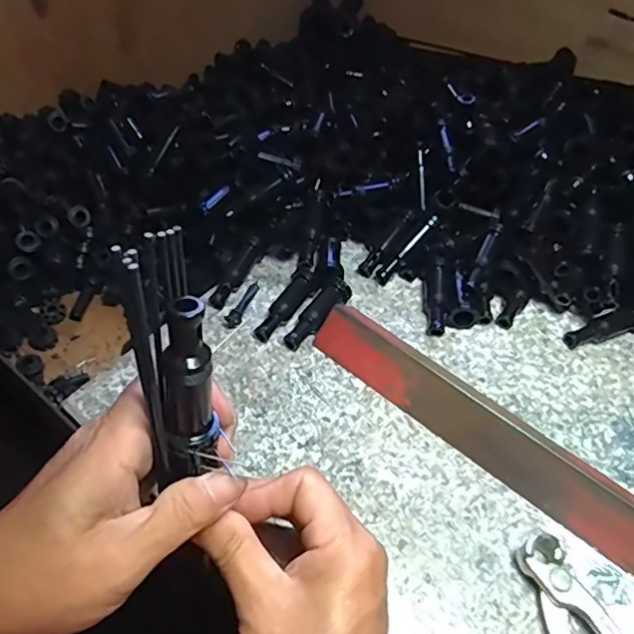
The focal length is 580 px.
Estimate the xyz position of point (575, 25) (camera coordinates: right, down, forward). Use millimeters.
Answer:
(272, -307, 605)

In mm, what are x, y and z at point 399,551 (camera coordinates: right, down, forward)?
(49, 141, 345)

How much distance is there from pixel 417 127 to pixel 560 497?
0.338 metres

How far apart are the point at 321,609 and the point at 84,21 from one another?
543 millimetres

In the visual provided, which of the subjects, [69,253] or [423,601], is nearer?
[423,601]

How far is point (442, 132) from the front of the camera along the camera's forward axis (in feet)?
1.695

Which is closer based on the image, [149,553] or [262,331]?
[149,553]

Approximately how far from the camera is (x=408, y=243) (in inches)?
18.74

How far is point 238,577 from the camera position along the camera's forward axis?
234mm

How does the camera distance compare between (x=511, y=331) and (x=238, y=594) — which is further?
(x=511, y=331)

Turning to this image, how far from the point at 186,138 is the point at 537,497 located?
40.8cm

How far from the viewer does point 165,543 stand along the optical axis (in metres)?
0.219

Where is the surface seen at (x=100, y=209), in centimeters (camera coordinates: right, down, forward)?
(-18.5, -9.1, 49.1)

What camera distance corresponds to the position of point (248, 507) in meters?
0.257

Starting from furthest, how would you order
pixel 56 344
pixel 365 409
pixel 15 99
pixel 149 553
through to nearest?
1. pixel 15 99
2. pixel 56 344
3. pixel 365 409
4. pixel 149 553

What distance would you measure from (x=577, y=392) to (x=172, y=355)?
331mm

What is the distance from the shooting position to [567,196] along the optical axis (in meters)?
0.473

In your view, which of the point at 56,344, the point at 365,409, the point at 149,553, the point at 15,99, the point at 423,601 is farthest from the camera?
the point at 15,99

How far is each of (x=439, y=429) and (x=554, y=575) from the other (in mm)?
110

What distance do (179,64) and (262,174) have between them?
0.793 ft

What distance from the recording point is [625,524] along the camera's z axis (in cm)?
34.8

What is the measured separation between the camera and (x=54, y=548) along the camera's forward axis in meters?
0.201

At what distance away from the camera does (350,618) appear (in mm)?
217
